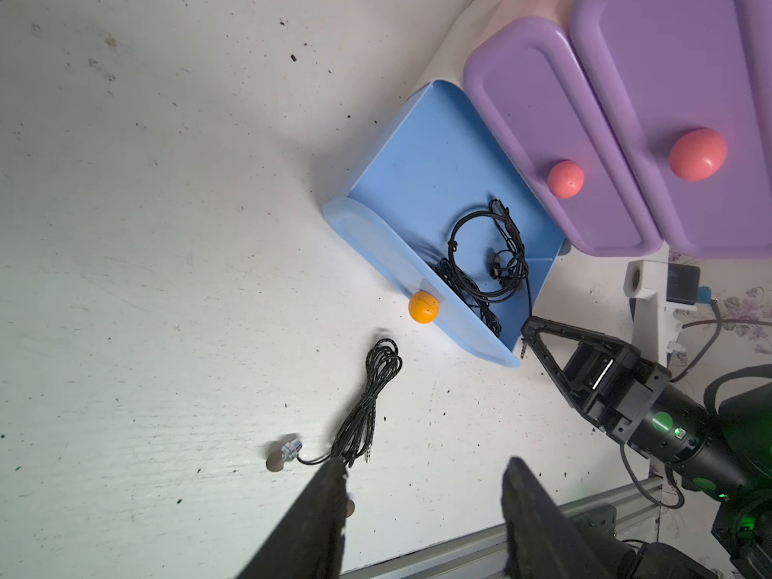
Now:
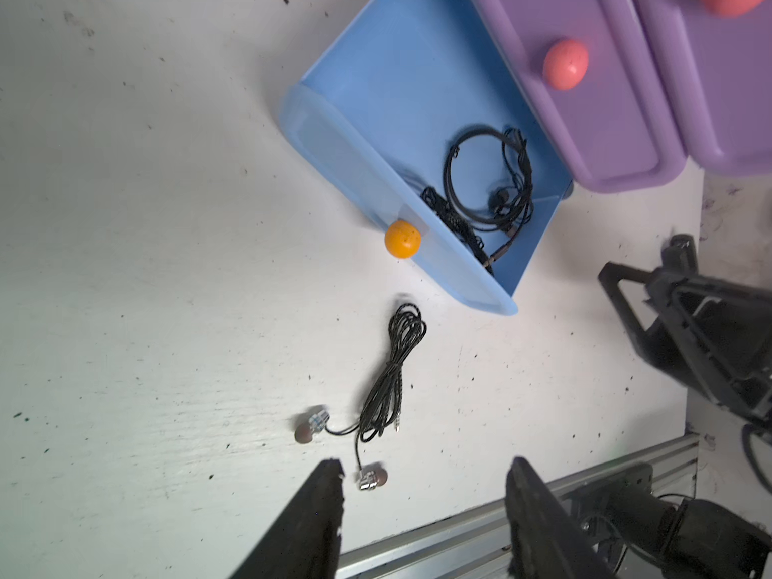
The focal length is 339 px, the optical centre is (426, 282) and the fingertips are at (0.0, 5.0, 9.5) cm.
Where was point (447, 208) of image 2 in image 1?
[452, 273]
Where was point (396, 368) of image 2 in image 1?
[370, 400]
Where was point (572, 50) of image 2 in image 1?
[573, 174]
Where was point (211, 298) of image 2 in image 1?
[197, 325]
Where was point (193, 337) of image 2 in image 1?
[176, 362]
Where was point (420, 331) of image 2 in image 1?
[396, 366]
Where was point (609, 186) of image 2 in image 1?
[601, 252]
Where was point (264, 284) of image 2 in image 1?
[250, 315]
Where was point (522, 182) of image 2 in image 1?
[514, 244]
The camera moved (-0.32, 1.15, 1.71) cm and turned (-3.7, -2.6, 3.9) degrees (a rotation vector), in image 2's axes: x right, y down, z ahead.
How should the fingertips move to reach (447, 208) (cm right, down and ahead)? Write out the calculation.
Match in image 1: (452, 273)
Lens distortion: small, but non-square pixels can throw off triangulation
Estimated depth ≈ 27.3 cm
Right of the camera ≈ 1.7 cm
Down from the camera ≈ -5.6 cm
From the fingertips = (right, down, depth) - fingertips = (1.7, -5.6, 27.3) - (0.0, 5.0, 9.5) = (1.7, -10.6, 17.8) cm
Between the fingers? no
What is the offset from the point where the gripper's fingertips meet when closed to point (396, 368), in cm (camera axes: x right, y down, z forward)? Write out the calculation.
Match in image 1: (370, 400)
Lens distortion: small, but non-square pixels can throw off triangulation
Estimated depth ≈ 25.4 cm
Right of the camera ≈ -2.3 cm
Down from the camera ≈ 6.1 cm
From the fingertips = (right, down, depth) - fingertips = (-2.3, 6.1, 25.4) - (0.0, 5.0, 9.5) = (-2.3, 1.1, 15.9) cm
Between the fingers? no
